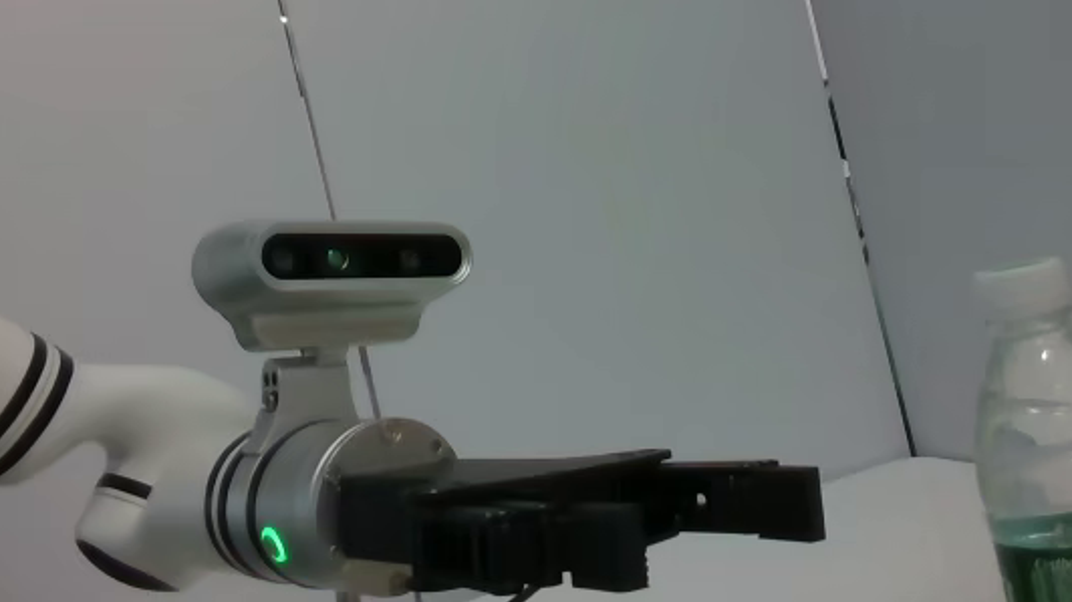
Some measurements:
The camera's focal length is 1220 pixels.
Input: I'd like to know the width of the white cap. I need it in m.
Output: 0.018 m
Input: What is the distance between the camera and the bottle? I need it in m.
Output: 0.423 m
